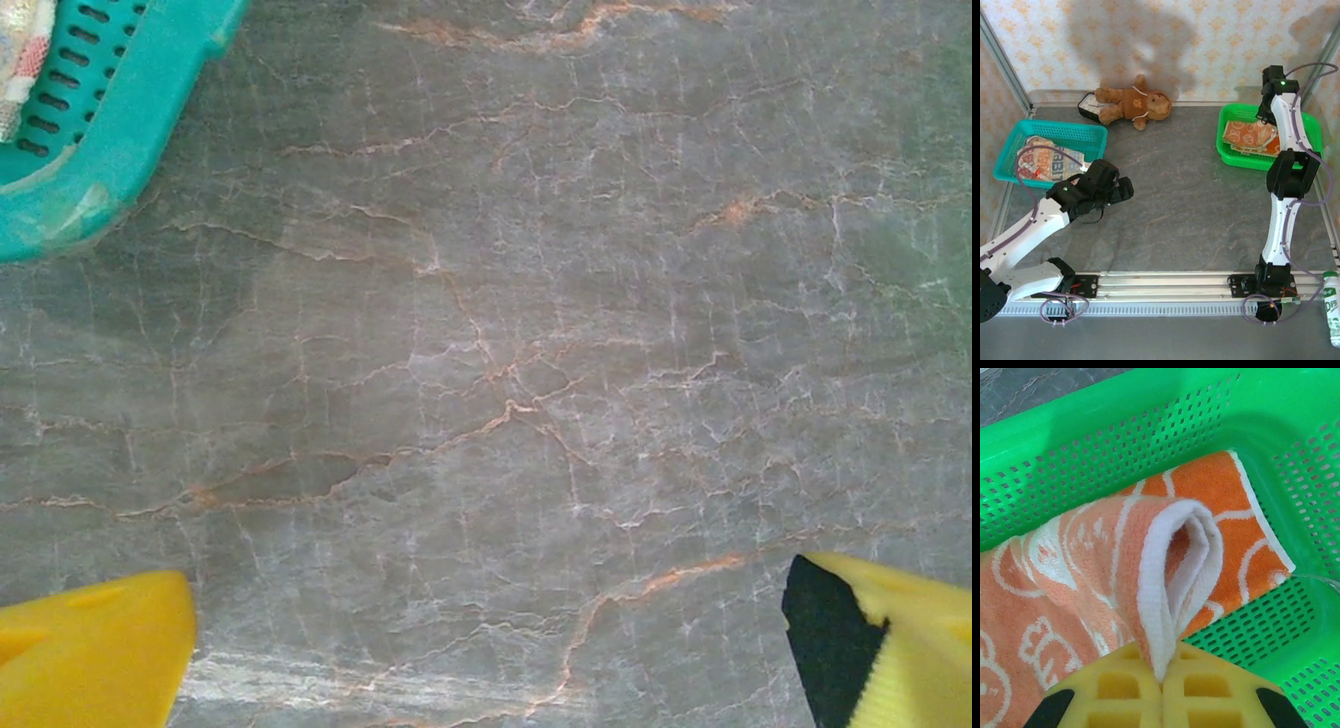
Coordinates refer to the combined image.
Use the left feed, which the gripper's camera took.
| end effector lateral offset to the teal basket near (106,136) | Left: 3.1 inches |
| the teal basket near (106,136) above/below tool axis (wrist cam) | Up: 2.4 inches |
